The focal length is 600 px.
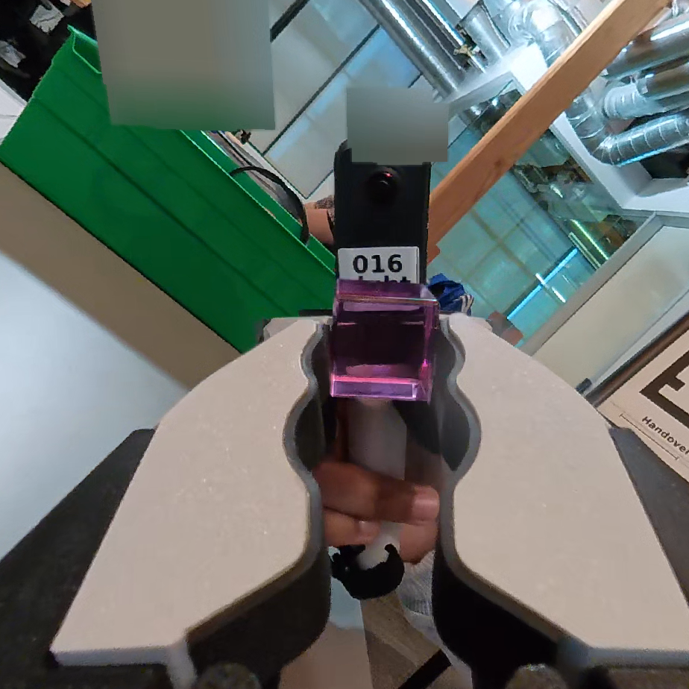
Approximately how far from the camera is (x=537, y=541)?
72 mm

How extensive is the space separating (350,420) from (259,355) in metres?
0.14

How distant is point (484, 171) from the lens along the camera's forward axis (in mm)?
2893

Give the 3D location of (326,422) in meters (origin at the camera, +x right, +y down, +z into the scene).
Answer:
(-0.006, 0.031, 0.236)

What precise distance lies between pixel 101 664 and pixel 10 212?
0.38m

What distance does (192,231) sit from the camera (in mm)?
463

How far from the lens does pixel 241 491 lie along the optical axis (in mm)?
82

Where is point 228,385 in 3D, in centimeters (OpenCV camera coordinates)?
(-1.9, 0.7, 10.4)

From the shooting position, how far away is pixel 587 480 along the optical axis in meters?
0.08

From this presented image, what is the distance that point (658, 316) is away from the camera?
10.258 feet

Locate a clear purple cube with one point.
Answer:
(379, 359)

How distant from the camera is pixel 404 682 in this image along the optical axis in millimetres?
937

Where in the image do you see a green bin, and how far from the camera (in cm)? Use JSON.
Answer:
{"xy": [156, 189], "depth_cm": 45.0}

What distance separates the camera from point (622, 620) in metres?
0.06
